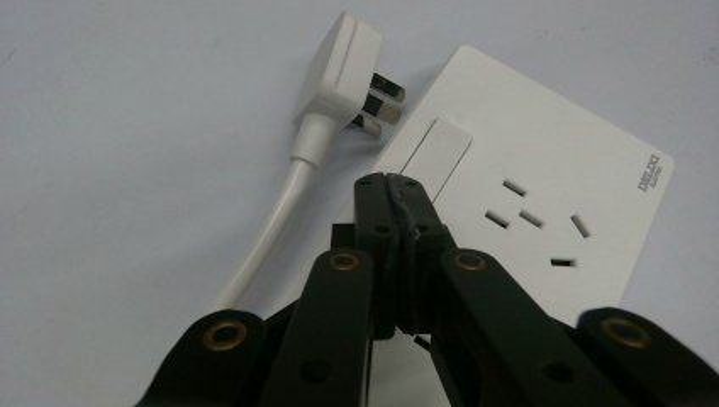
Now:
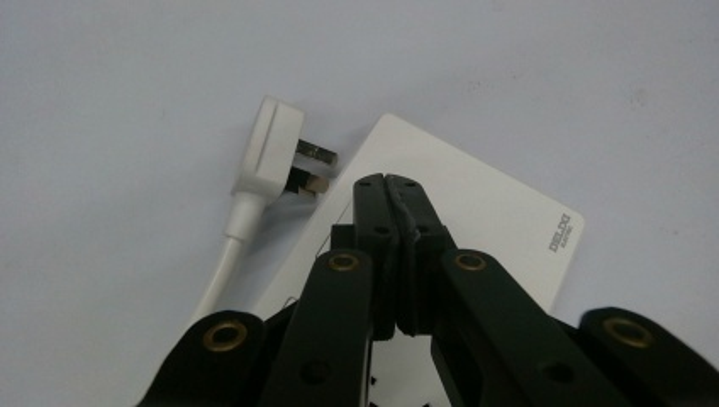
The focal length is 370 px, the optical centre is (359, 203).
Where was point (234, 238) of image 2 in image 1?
[305, 161]
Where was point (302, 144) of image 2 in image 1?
[372, 75]
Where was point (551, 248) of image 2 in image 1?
[641, 187]
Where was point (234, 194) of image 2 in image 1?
[301, 119]
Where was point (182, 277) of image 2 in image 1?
[237, 207]
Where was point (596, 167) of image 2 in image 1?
[668, 122]
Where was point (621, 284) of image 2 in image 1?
[696, 239]
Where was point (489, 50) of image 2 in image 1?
[557, 0]
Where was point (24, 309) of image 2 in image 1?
[70, 230]
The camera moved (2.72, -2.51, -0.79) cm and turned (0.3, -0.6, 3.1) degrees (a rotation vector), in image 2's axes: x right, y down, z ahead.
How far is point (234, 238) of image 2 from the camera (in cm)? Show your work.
Match in image 1: (305, 161)
Lens distortion: small
Without the rotation = (305, 161) rotated by (-0.3, 0.6, -3.1) degrees = (307, 166)
Disparity in x = 307 - 234 = 73 px
Pixels from centre = 307 - 359 = -52 px
Depth = (focal length × move right - pixels from centre × move ahead) / disparity = (370 × 2.72 - (-52) × (-0.79)) / 73 = (1006.4 - 41.08) / 73 = 965.32 / 73 = 13.2 cm
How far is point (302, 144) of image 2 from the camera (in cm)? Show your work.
Match in image 1: (372, 75)
Lens distortion: small
Without the rotation = (372, 75) rotated by (-0.3, 0.6, -3.1) degrees = (369, 77)
Disparity in x = 369 - 302 = 67 px
Pixels from centre = 369 - 359 = 10 px
Depth = (focal length × move right - pixels from centre × move ahead) / disparity = (370 × 2.72 - 10 × (-0.79)) / 67 = (1006.4 - (-7.9)) / 67 = 1014.3 / 67 = 15.1 cm
